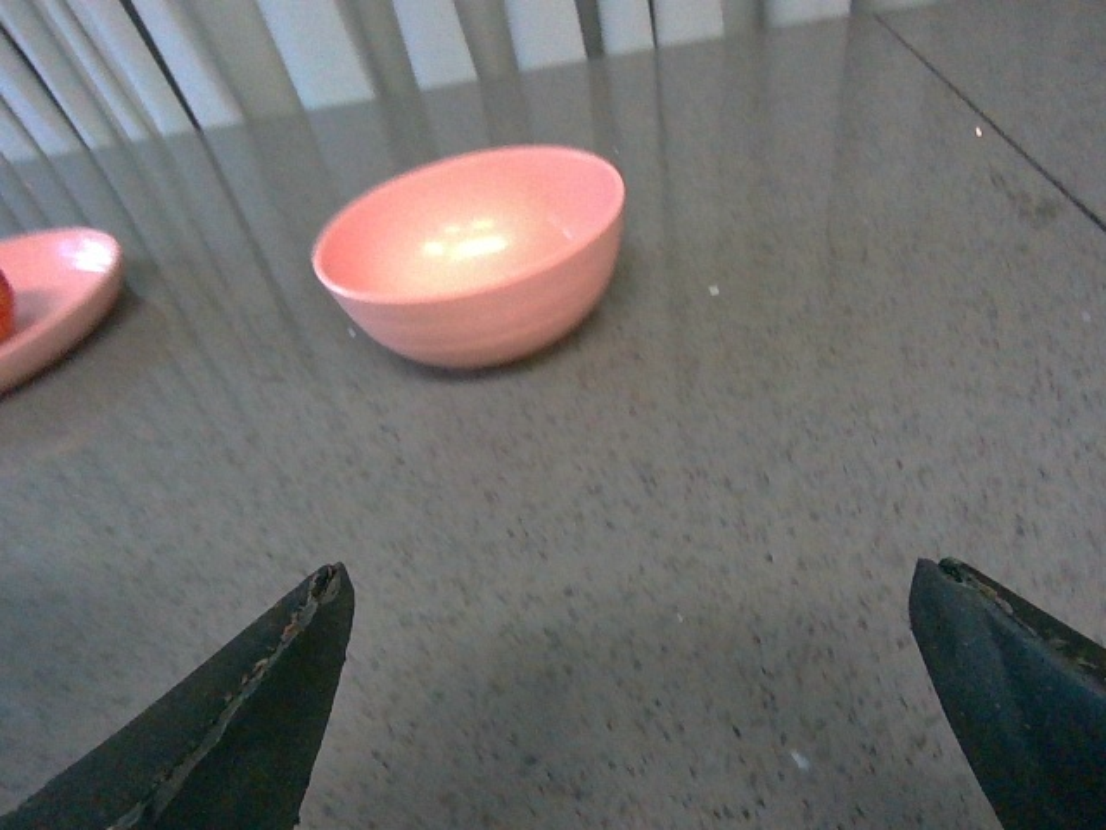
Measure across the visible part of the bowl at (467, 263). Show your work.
Actual size ≈ 11.4 cm
Edge pixels: (341, 305), (621, 212)
Size in the image = √((621 − 341)² + (305 − 212)²) = 295 px
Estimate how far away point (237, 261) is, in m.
0.435
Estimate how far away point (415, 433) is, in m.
0.273
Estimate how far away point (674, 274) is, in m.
0.327
